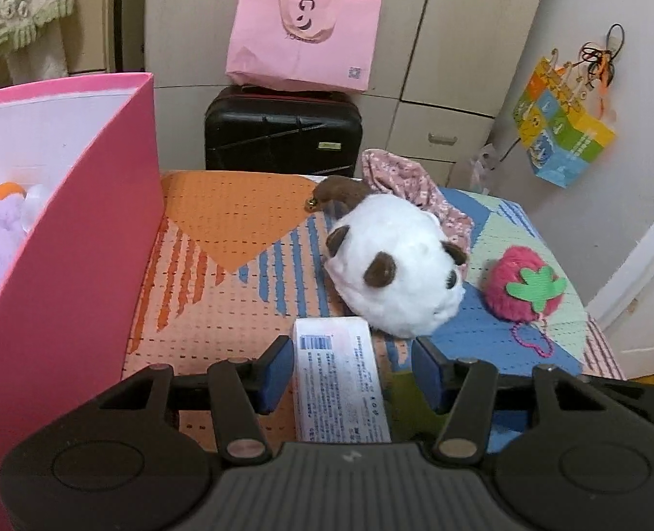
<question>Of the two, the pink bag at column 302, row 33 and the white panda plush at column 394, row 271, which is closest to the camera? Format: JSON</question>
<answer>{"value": "white panda plush"}</answer>
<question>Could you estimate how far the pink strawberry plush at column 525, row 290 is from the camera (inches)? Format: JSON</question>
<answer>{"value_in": 8.5}</answer>
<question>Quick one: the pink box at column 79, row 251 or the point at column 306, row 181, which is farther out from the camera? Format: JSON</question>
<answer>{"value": "point at column 306, row 181"}</answer>
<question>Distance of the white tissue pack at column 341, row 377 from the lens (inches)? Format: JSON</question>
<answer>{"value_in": 6.7}</answer>
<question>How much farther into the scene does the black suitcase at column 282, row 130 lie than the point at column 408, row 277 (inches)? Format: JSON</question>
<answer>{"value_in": 22.0}</answer>
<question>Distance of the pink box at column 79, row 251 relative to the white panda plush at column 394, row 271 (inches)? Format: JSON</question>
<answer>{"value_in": 5.5}</answer>
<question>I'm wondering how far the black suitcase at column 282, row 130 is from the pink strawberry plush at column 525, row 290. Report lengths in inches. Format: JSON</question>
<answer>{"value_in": 25.1}</answer>
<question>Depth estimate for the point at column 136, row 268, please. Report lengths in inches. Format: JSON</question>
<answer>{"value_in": 7.8}</answer>
